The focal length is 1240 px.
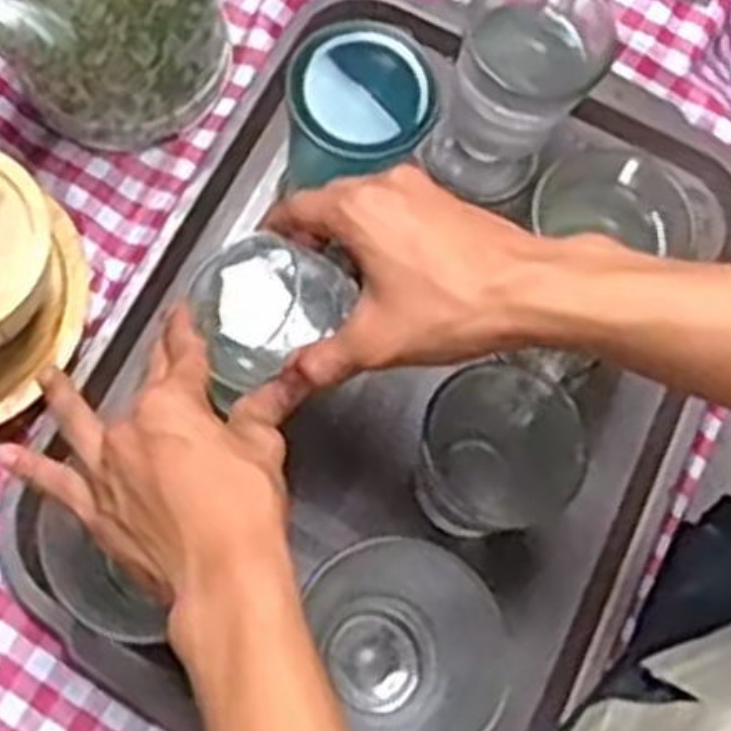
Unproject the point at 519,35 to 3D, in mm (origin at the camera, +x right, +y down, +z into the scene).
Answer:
(83, -178, 658)

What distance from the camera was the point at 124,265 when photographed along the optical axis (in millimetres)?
688

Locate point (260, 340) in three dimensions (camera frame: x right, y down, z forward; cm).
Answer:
(-4.8, -1.2, 55.8)

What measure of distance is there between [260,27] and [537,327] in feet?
1.079

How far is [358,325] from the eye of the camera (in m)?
0.513

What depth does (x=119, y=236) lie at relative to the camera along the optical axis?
0.696 metres

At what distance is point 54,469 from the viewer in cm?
54.8

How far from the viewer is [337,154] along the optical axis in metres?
0.575

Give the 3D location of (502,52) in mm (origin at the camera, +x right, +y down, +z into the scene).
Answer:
(74, -170, 663)

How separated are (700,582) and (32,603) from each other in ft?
1.178

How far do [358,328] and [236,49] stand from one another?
287 millimetres

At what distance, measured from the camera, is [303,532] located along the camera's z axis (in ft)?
2.203

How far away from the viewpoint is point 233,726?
0.437m

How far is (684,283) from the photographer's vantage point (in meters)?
0.459

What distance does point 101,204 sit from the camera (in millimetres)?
699
